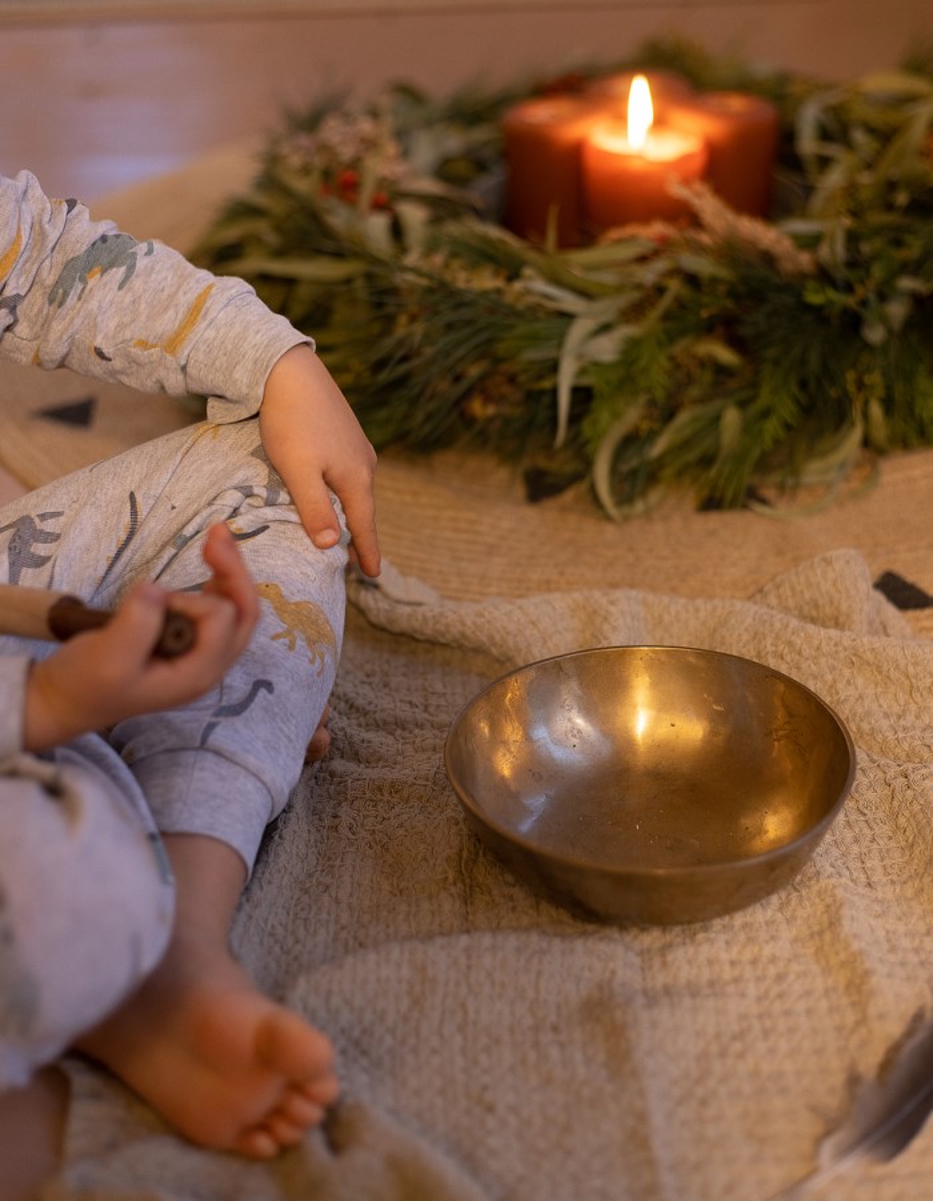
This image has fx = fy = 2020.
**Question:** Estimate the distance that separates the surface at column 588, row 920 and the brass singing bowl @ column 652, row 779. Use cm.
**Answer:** about 9.0 centimeters

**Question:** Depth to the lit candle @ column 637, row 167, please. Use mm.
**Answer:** about 1268 millimeters

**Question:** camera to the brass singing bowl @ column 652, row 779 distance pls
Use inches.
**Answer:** about 34.3 inches

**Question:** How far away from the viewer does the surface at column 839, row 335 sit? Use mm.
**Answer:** about 1160 millimeters

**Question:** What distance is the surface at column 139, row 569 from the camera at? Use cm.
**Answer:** about 89.7 centimeters

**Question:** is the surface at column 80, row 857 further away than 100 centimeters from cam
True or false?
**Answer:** false

